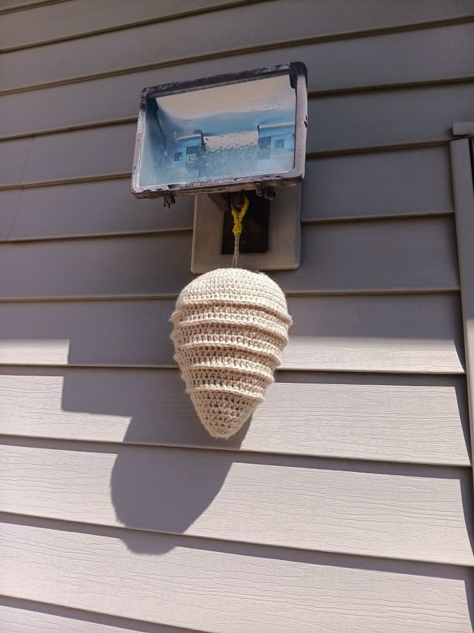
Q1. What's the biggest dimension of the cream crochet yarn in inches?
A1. 7 in.

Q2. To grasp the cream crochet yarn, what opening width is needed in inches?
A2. 4 in.

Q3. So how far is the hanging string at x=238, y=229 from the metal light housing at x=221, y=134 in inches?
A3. 4 in.

